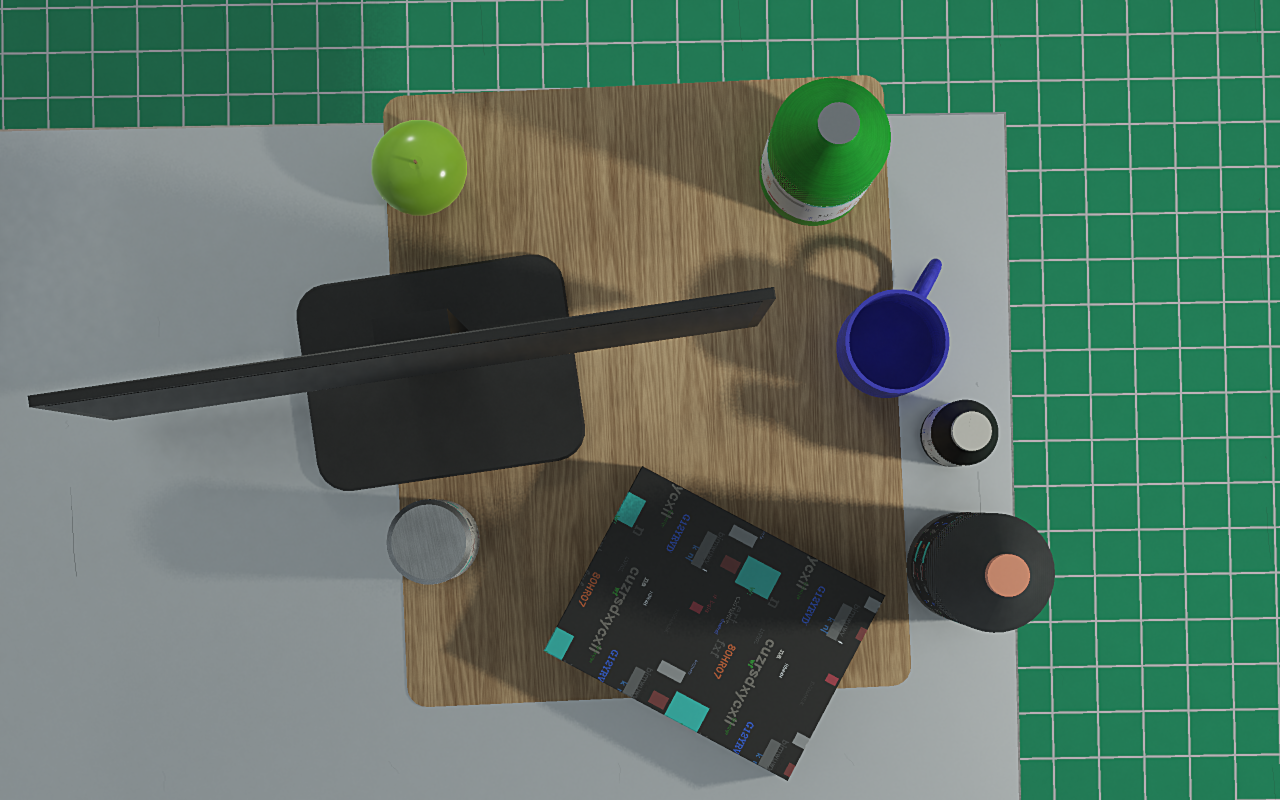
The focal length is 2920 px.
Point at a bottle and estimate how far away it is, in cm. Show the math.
Position in the image: (981, 570)
Endpoints: (981, 513), (981, 630)
Apparent size = 630 - 513 = 117 px
Real size ≈ 8.6 cm
Distance from the camera = focal length * real size / apparent size = 2920 * 8.6 / 117 = 214.6 cm
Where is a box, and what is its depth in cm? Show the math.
Position in the image: (714, 623)
Endpoints: (593, 558), (836, 688)
Apparent size = sqrt((836 - 593)^2 + (688 - 558)^2) = 276 px
Real size ≈ 21.8 cm
Distance from the camera = focal length * real size / apparent size = 2920 * 21.8 / 276 = 230.6 cm
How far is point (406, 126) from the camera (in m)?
2.336
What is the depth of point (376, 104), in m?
3.131
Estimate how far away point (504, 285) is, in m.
2.378
